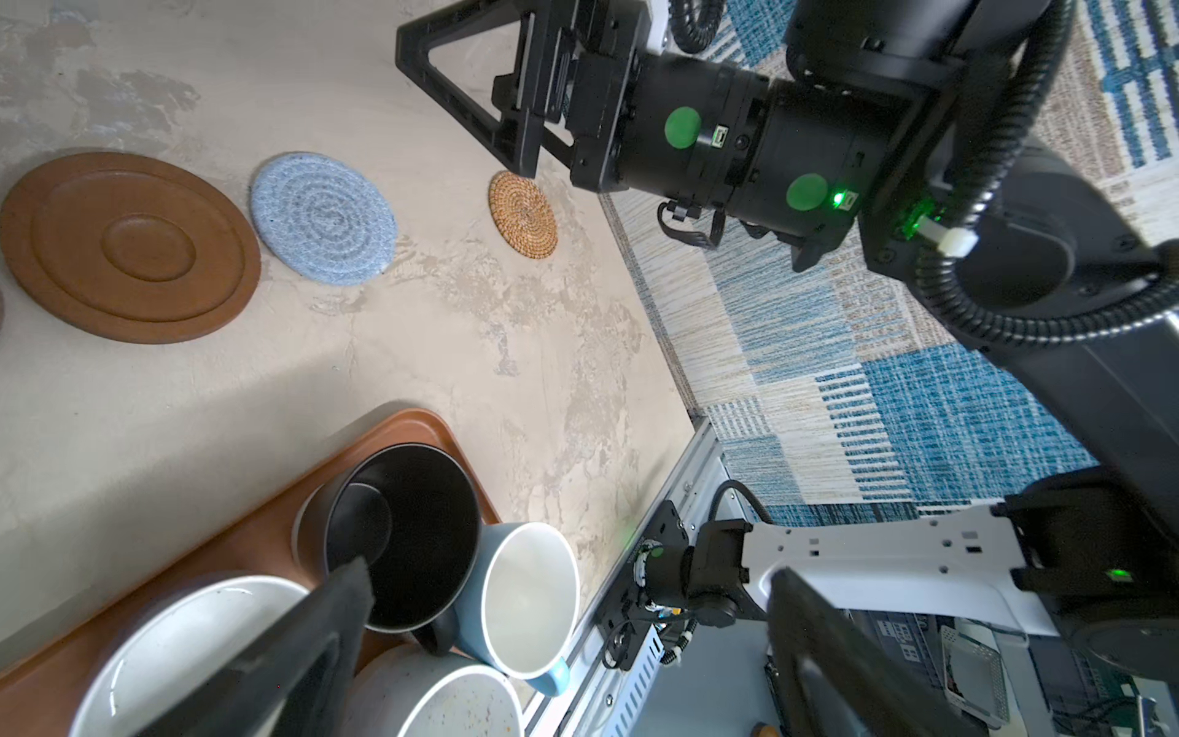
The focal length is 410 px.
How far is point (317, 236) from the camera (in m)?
0.323
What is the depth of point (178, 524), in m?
0.235
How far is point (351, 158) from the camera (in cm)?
36.7
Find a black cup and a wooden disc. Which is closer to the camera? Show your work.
Black cup: pixel (395, 513), depth ≈ 30.3 cm
Wooden disc: pixel (129, 247), depth ≈ 24.4 cm
Compare the depths: 24.4 < 30.3
Answer: wooden disc
